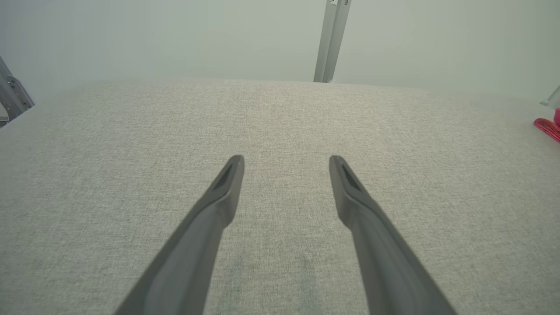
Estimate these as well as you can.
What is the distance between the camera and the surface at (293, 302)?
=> 13.4 centimeters
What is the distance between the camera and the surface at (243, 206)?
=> 17.7 centimeters
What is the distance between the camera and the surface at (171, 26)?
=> 55.8 centimeters
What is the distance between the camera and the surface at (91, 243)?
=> 14.6 centimeters
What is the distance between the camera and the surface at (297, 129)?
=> 25.7 centimeters
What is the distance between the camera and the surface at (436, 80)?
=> 73.1 centimeters
